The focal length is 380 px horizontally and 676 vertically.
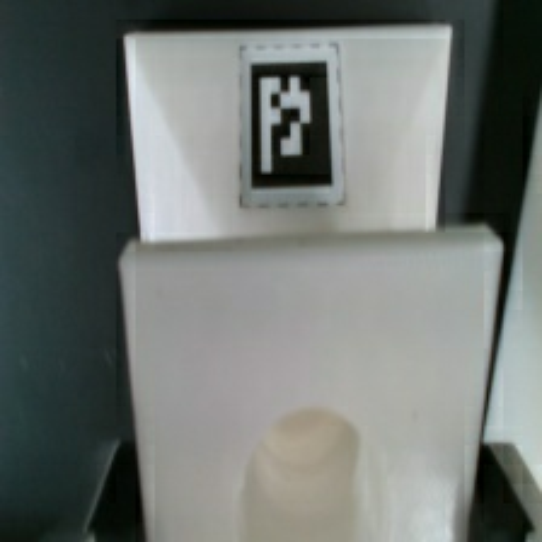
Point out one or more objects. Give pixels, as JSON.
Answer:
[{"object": "pale rounded form", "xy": [315, 473]}]

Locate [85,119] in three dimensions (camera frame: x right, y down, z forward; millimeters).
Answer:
(-55, -24, 111)

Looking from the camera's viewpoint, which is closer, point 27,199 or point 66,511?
point 27,199

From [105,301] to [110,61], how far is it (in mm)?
42

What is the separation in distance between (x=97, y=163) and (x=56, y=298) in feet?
0.097

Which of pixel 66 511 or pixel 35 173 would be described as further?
pixel 66 511

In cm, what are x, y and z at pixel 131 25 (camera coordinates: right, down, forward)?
(-4.0, -3.8, 10.7)

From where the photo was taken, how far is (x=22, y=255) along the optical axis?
0.390ft

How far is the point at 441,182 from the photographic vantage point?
12.0cm

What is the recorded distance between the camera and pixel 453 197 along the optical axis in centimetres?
12.1

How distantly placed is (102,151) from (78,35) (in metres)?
0.019

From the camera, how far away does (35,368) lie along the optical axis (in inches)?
5.00

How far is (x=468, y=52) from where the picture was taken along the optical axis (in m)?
0.112

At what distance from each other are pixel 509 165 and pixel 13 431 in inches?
6.73

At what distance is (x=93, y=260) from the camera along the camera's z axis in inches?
4.73

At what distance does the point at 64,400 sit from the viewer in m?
0.130

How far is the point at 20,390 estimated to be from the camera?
0.128 m
